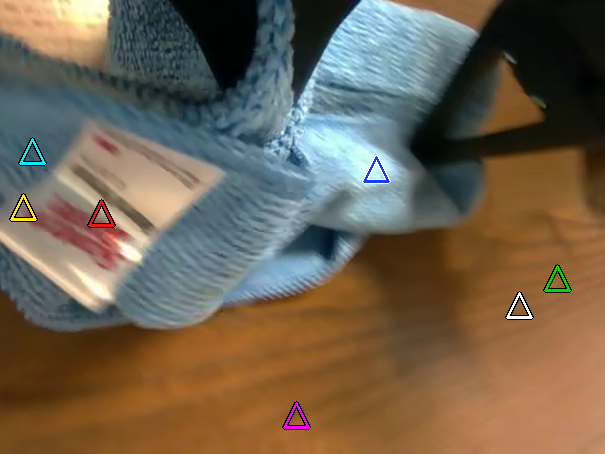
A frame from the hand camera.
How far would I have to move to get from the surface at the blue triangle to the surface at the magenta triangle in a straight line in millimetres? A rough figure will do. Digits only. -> 120
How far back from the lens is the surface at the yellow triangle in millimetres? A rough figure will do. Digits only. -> 108
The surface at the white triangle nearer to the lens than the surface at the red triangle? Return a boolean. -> false
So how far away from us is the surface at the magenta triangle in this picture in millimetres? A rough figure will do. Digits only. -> 188
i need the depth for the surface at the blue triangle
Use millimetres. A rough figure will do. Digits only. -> 197
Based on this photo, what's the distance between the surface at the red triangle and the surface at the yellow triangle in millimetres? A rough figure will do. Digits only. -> 22
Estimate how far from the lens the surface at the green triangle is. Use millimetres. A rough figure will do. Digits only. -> 329
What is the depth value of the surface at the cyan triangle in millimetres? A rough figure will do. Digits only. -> 108
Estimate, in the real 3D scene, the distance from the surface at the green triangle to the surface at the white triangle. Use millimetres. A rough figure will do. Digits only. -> 55
